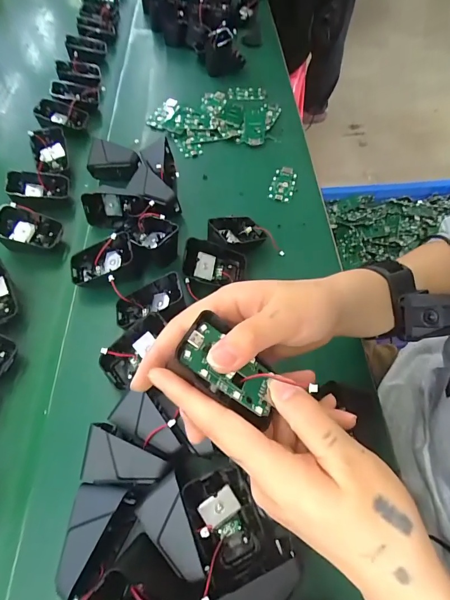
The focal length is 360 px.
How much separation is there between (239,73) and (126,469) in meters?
0.693

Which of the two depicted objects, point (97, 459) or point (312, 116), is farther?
point (312, 116)

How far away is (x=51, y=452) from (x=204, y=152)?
41.9cm

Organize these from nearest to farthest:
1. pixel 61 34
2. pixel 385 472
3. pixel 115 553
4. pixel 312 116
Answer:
pixel 385 472
pixel 115 553
pixel 61 34
pixel 312 116

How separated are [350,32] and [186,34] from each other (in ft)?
3.828

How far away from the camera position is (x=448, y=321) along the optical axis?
0.248 metres

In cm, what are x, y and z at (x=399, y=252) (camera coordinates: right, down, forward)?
(37.8, -10.4, 77.5)

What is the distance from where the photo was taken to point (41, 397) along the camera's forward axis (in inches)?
13.05

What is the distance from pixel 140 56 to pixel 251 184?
43.8cm

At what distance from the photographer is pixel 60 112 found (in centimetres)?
53.4

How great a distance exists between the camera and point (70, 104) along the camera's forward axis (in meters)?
0.538

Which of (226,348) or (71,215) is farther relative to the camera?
(71,215)

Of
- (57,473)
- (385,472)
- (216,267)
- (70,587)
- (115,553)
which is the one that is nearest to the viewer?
(385,472)

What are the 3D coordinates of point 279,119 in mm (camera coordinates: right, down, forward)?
(86, -287, 569)

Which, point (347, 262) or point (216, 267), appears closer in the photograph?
point (216, 267)

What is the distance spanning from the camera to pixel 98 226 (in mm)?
432

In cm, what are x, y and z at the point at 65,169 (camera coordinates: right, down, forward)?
(-21.1, -17.3, 47.4)

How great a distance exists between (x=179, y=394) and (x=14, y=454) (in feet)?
0.690

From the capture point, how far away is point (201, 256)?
386 mm

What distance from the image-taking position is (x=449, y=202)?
84.8 centimetres

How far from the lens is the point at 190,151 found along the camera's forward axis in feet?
1.694

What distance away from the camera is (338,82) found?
1.658 metres

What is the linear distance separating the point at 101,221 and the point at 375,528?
1.304 feet
